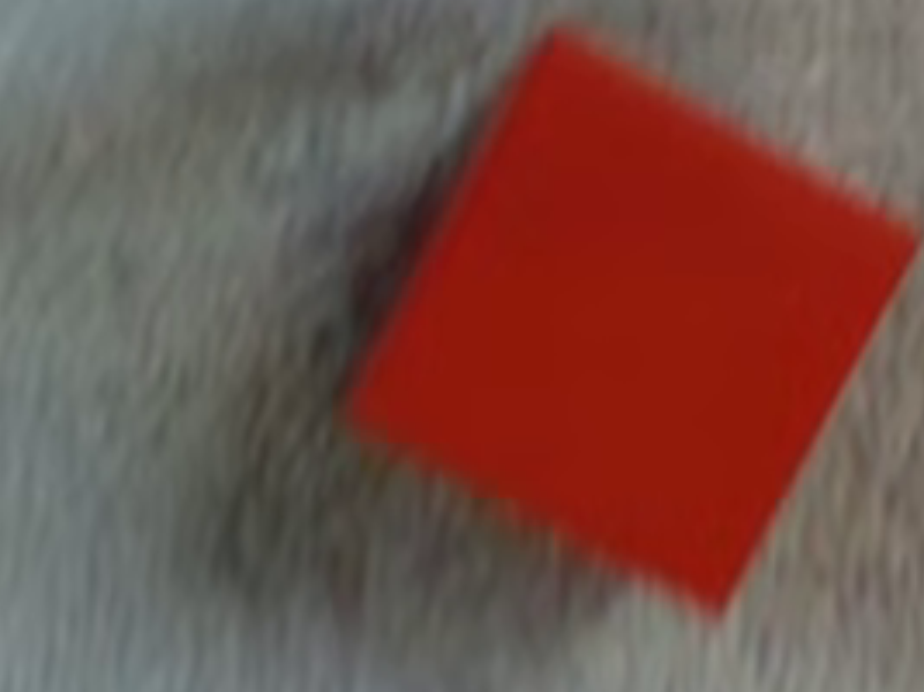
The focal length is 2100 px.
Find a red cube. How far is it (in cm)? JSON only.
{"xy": [628, 313], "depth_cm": 19.0}
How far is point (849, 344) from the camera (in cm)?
19.2
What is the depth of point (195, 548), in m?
0.225
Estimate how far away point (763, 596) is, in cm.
23.0
